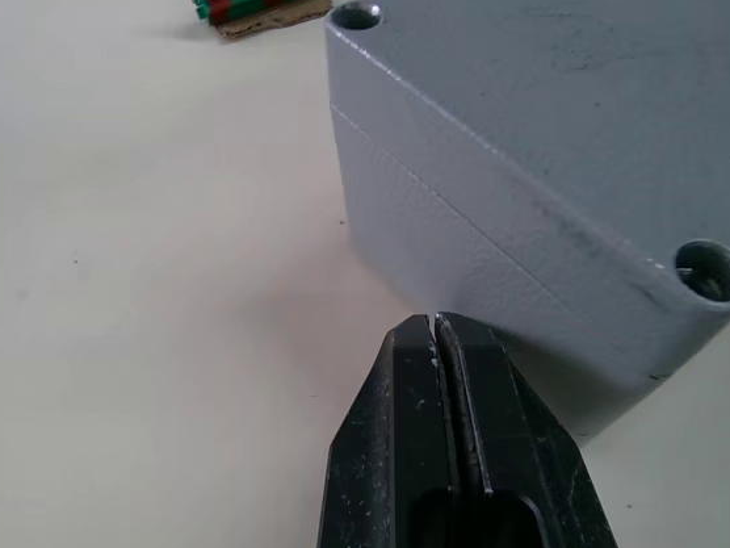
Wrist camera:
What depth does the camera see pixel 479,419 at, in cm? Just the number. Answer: 6.6
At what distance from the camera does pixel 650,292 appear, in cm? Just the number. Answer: 5.9
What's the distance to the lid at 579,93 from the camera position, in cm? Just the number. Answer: 7.1
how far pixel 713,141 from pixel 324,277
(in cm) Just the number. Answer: 8.2
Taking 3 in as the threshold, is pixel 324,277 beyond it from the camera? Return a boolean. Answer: true
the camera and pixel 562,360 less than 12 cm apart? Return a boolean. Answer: true
